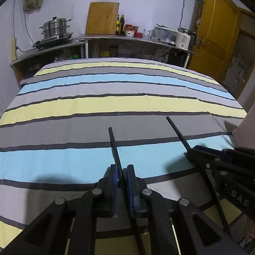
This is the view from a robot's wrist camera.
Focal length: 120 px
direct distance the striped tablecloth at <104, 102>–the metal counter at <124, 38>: 91 centimeters
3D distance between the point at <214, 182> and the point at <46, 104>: 29 centimeters
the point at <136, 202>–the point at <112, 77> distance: 26 centimeters
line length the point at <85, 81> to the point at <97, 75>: 4 centimeters
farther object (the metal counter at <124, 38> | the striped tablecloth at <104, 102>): The metal counter
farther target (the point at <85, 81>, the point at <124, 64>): The point at <124, 64>
